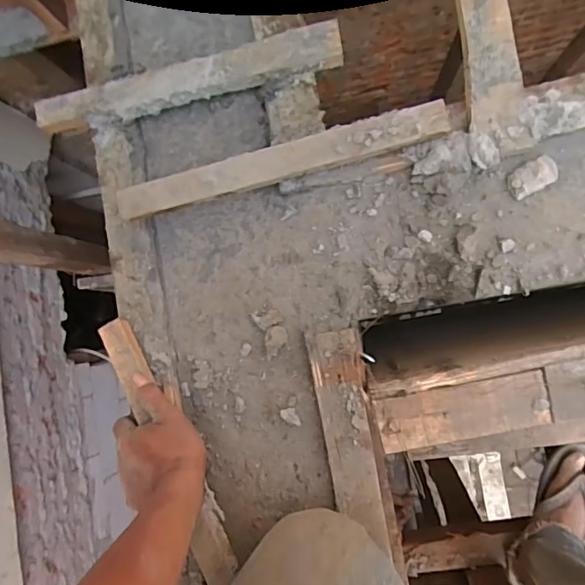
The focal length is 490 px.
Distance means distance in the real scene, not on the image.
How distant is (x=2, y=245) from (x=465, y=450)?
0.793 meters

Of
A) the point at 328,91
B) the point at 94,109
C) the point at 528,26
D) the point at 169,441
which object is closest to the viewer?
the point at 169,441

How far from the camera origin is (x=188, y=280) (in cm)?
55.2

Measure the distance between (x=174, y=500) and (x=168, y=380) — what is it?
0.150 m

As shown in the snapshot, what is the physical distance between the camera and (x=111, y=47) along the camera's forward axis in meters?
0.564

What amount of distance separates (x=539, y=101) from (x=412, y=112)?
128mm

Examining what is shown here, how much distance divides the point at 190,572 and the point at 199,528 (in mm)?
69

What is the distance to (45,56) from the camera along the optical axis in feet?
3.940

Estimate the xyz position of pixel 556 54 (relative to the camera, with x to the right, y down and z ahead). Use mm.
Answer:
(1041, -940, 1930)

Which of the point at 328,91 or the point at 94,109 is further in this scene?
the point at 328,91

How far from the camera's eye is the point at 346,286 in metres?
0.524

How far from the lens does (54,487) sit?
169.6 centimetres

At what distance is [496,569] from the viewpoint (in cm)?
83.2

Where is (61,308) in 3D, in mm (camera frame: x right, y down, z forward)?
(-879, 60, 1858)

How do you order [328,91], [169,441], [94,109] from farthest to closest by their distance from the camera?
[328,91] → [94,109] → [169,441]

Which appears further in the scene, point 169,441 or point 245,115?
point 245,115

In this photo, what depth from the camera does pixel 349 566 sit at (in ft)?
1.303

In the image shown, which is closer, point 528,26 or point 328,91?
point 528,26

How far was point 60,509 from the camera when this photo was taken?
171.5 centimetres

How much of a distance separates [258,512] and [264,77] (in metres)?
0.463

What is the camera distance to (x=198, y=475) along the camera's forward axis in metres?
0.458

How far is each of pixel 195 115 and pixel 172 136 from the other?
0.119 feet

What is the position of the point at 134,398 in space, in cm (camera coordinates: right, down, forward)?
(-16.1, 10.8, 49.9)
